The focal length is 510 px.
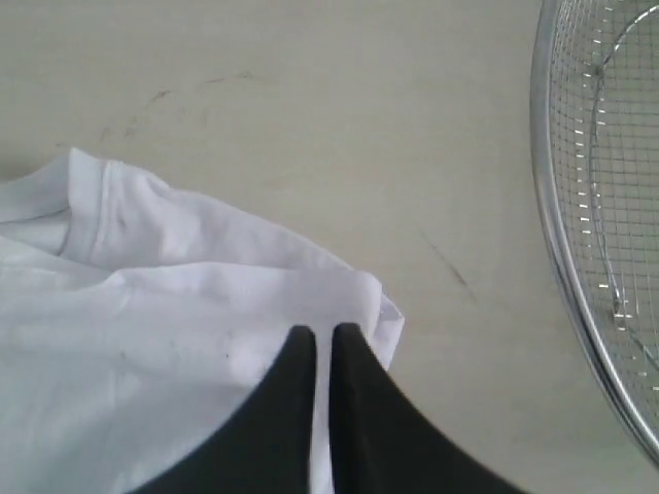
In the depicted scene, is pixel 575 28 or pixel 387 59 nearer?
pixel 575 28

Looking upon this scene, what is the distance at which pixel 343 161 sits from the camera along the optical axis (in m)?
0.28

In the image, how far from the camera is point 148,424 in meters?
0.25

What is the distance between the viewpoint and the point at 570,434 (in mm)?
235

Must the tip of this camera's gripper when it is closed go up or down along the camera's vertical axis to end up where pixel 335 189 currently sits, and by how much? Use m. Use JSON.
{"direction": "up", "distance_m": 0.052}

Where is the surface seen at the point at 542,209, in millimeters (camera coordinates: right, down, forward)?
(82, -6, 196)

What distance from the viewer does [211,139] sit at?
0.29 metres

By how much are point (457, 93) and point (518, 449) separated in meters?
0.18

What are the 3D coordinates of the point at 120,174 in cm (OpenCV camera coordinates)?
(-10.7, -2.7, 26.5)

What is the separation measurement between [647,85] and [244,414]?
27.8cm

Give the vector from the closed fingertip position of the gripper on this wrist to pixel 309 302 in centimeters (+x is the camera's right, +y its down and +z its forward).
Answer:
(-0.9, 0.7, 14.0)

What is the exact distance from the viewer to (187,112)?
0.29 meters

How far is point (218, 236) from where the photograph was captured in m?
0.27

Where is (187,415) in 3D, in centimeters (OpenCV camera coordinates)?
(-6.9, 9.4, 25.3)

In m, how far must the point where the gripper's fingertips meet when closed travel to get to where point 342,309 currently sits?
0.14

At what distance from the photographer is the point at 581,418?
9.32 inches

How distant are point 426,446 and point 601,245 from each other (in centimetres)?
21.5

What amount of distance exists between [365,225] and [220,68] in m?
0.13

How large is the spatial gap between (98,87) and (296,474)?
0.29 meters

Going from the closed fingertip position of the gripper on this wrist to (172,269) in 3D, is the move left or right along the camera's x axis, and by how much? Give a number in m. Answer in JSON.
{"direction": "left", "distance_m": 0.081}

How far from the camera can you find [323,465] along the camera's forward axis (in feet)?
0.79

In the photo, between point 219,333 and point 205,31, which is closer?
point 219,333

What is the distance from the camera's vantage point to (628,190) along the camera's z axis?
0.25 meters

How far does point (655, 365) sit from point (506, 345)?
0.07m
